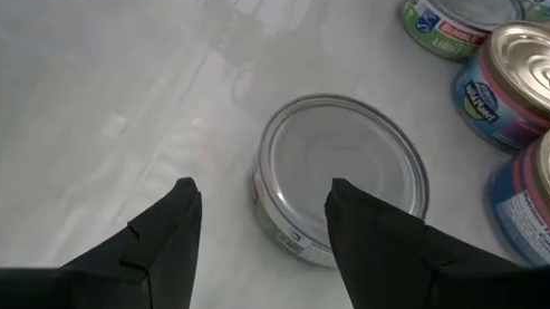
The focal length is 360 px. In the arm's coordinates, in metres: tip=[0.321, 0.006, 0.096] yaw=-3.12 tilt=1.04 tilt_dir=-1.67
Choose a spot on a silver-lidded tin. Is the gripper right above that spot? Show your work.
Silver-lidded tin: at (328, 152)
Where the gripper would land: (218, 281)
Offset right in the picture ≈ 0.048 m
Offset up in the picture ≈ 0.054 m
Picture right, in the arm's axes = (cos(yaw), sin(yaw)) = (cos(-3.12), sin(-3.12)) = (-1.000, -0.022)
Picture up, in the arm's axes = (-sin(yaw), cos(yaw)) = (0.022, -1.000)
Move = offset right × picture right + offset up × picture up = 0.048 × (-1.000, -0.022) + 0.054 × (0.022, -1.000) = (-0.047, -0.055) m
Target = tip + move = (0.321, 0.006) + (-0.047, -0.055) = (0.274, -0.049) m
Distance to move = √((-0.047)² + (-0.055)²) = 0.072 m
Lined up (within 0.02 m)? 0.072 ≥ 0.02, so no
